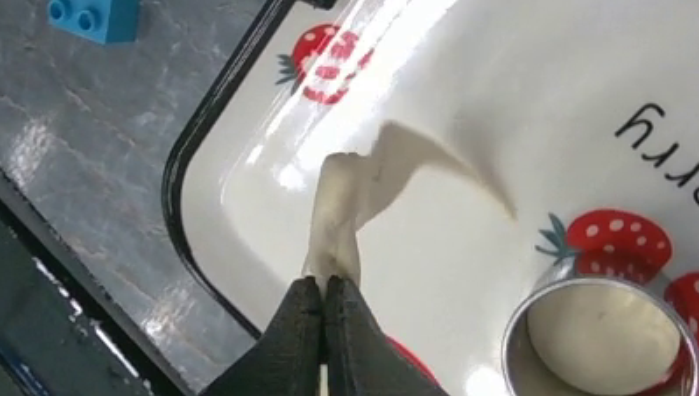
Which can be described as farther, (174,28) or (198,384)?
(198,384)

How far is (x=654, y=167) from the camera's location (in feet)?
0.834

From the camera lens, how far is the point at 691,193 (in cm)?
25.2

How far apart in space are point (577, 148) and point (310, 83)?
10.3 cm

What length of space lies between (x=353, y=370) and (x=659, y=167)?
192mm

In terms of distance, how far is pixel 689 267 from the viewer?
25.7 centimetres

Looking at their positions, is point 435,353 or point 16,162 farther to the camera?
point 16,162

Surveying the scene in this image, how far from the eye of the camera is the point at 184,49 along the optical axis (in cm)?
32.0

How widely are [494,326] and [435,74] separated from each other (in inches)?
3.85

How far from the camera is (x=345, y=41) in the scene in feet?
0.942

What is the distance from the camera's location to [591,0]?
25.1 cm

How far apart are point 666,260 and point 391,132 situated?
0.107 m

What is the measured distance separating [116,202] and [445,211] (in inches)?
6.33

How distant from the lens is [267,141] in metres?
0.309

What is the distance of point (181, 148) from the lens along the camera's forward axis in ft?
1.036

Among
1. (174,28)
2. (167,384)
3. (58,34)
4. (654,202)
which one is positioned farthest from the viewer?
(167,384)

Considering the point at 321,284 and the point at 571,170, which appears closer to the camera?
the point at 321,284

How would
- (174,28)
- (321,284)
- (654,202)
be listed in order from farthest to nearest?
(174,28), (654,202), (321,284)

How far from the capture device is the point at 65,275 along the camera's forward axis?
0.382 meters

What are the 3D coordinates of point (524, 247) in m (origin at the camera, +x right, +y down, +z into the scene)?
(0.064, 0.018, 0.278)

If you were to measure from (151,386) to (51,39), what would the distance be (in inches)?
6.80

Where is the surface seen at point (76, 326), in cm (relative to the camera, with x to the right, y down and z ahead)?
(-13.9, 6.5, 38.0)

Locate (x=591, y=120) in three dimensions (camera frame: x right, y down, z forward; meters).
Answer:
(0.082, -0.026, 0.259)
